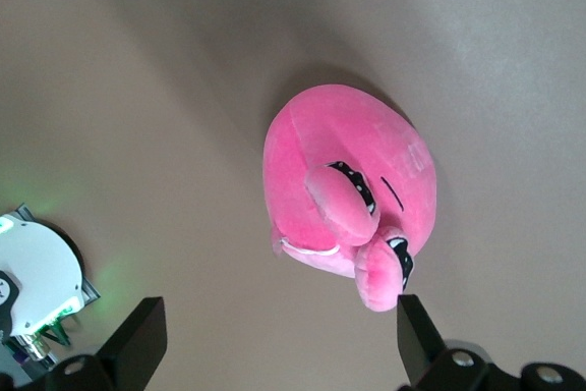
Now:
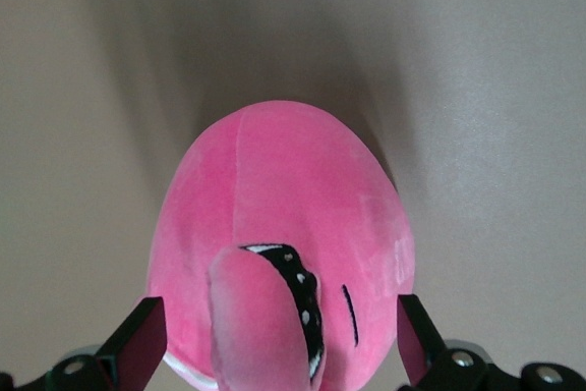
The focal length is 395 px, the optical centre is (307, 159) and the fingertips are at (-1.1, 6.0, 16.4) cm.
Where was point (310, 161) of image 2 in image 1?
[338, 116]
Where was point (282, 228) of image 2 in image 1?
[335, 157]
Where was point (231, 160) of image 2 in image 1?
[293, 133]
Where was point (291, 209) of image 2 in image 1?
[336, 145]
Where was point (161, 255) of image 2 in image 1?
[274, 201]
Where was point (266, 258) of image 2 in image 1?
[330, 166]
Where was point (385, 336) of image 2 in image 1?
[421, 203]
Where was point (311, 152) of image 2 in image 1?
[337, 110]
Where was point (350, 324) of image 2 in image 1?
[394, 198]
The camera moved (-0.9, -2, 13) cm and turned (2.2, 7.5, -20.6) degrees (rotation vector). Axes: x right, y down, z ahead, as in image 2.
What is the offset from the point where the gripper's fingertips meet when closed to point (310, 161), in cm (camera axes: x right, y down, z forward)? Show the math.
In image 1: (338, 116)
Lens distortion: small
With the camera's turn undone = (338, 116) rotated by (-2.2, -7.5, 20.6) degrees = (298, 136)
Parallax in y = 136 - 161 = -25 px
Pixels from centre = 136 - 159 = -23 px
Depth = (focal length · move down - pixels from centre · move ahead) / parallax = (395 · (-2) - (-23) · 13) / (-25) = (-790 - (-299)) / (-25) = -491 / (-25) = 19.6 cm
Right of the camera = (x - centre x) · depth / focal length = (310 - 307) · 19.6 / 395 = 0.1 cm
Down from the camera = (y - centre y) · depth / focal length = (161 - 159) · 19.6 / 395 = 0.1 cm
Offset = (right, down, depth) - fingertips = (0.1, 0.1, 19.6) - (-1.1, 6.0, 16.4) = (1.2, -5.9, 3.2) cm
Between the fingers? no
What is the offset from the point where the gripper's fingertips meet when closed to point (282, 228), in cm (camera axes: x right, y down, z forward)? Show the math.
In image 1: (335, 157)
Lens distortion: small
With the camera's turn undone = (335, 157) rotated by (-2.2, -7.5, 20.6) degrees = (281, 173)
Parallax in y = 173 - 228 = -55 px
Pixels from centre = 173 - 159 = 14 px
Depth = (focal length · move down - pixels from centre · move ahead) / parallax = (395 · (-2) - 14 · 13) / (-55) = (-790 - 182) / (-55) = -972 / (-55) = 17.7 cm
Right of the camera = (x - centre x) · depth / focal length = (282 - 307) · 17.7 / 395 = -1.1 cm
Down from the camera = (y - centre y) · depth / focal length = (228 - 159) · 17.7 / 395 = 3.1 cm
Offset = (right, down, depth) - fingertips = (-1.1, 3.1, 17.7) - (-1.1, 6.0, 16.4) = (0.0, -2.9, 1.3) cm
Between the fingers? no
